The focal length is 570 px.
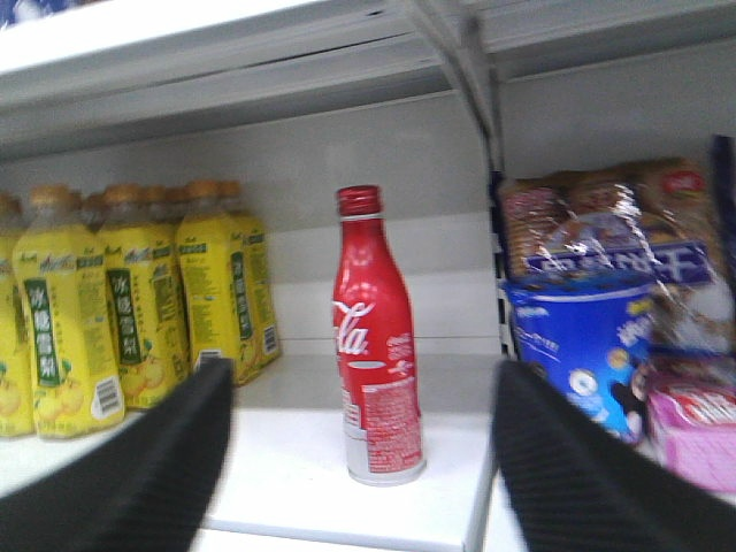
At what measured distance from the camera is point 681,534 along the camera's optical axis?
6.2 centimetres

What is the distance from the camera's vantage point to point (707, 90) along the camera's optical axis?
528mm

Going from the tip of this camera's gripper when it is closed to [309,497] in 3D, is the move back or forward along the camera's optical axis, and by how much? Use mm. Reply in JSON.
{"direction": "forward", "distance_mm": 232}

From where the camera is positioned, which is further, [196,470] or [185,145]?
[185,145]

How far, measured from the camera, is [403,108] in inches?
24.51

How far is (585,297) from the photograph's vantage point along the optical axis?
1.133ft

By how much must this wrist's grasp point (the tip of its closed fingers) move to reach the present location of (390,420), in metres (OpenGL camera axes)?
(0.012, -0.071, -0.234)

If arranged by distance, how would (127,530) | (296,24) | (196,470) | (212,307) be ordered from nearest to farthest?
(127,530) < (196,470) < (296,24) < (212,307)

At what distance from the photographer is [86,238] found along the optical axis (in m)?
0.496

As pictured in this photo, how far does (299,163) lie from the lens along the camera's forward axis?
2.188 feet

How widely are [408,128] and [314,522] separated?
0.426 metres

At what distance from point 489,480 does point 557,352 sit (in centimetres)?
9.2

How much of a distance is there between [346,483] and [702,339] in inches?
12.05

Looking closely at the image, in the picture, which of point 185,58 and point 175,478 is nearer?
point 175,478

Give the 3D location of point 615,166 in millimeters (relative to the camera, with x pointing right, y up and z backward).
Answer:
(217, 82, -509)

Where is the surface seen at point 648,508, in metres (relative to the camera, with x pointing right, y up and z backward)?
(0.033, -0.030, -0.068)

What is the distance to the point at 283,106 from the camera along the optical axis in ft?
1.913

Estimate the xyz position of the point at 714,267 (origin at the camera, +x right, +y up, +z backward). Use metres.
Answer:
(0.281, -0.007, -0.470)

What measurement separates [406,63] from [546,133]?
7.56 inches

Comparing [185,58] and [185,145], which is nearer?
[185,58]

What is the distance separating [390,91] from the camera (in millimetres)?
572

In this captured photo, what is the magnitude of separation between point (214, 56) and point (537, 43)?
0.783ft

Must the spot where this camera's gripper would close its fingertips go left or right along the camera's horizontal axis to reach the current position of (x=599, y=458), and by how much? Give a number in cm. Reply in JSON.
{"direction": "right", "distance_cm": 3.2}

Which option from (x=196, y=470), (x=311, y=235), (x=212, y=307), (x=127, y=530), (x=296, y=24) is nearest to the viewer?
(x=127, y=530)

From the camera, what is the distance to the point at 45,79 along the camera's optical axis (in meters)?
0.371

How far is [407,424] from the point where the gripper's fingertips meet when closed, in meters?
0.251

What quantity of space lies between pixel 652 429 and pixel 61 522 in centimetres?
37.3
